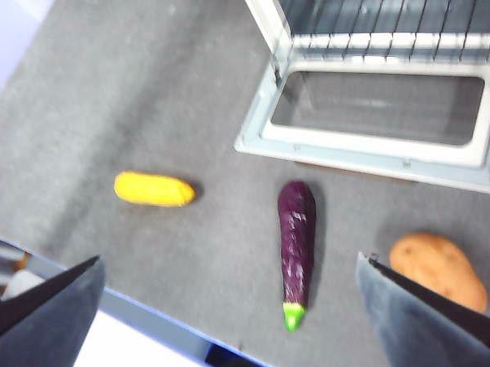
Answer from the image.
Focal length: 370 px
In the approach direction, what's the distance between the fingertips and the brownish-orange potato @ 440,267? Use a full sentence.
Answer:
Along the tool axis, the brownish-orange potato @ 440,267 sits beyond the tool tip by 160 mm.
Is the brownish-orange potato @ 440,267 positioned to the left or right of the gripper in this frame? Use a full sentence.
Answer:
In the photo, the brownish-orange potato @ 440,267 is found to the right of the gripper.
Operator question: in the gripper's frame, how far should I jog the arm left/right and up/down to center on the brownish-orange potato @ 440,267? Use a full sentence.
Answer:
The alignment correction needed for the brownish-orange potato @ 440,267 in the end effector's frame is 178 mm right and 103 mm down.
